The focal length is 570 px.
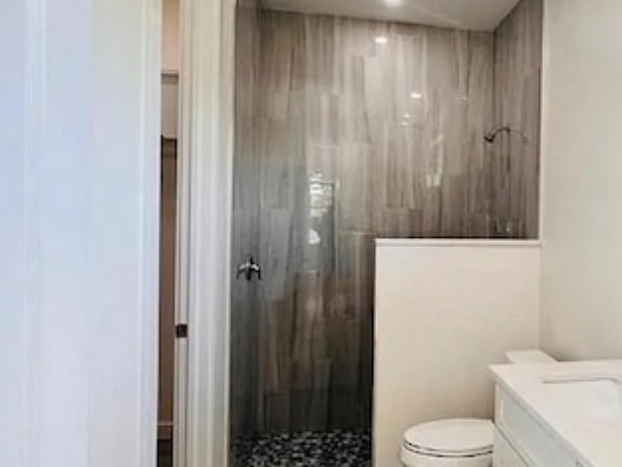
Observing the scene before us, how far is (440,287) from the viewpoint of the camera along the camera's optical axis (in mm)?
2808

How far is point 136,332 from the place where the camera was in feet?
5.15

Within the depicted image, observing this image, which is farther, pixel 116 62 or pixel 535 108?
pixel 535 108

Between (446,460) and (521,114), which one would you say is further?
(521,114)

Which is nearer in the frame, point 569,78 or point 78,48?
point 78,48

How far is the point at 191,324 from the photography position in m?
2.41

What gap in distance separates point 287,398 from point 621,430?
2.71m

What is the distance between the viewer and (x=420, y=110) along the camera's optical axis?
147 inches

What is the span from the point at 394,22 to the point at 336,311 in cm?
194

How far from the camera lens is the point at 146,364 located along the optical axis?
164 centimetres

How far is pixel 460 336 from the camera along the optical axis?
9.25 ft

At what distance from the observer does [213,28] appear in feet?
7.87

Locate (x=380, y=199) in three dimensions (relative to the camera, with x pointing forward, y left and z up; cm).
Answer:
(377, -49, 23)

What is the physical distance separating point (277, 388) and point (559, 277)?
2.01 meters

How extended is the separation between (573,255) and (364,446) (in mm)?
1843

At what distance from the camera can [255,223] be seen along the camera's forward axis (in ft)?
11.6

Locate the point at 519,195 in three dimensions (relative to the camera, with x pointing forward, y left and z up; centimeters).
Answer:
(307, -120, 22)

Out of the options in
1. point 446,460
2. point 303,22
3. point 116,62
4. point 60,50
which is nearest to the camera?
point 60,50

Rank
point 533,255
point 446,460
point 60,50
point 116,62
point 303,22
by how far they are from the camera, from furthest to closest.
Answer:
point 303,22 → point 533,255 → point 446,460 → point 116,62 → point 60,50

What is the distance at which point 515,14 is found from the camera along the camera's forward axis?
10.5 feet

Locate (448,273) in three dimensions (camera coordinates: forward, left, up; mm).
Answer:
(2806, -705, -199)

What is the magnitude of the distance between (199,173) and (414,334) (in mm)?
1273

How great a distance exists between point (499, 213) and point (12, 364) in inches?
122
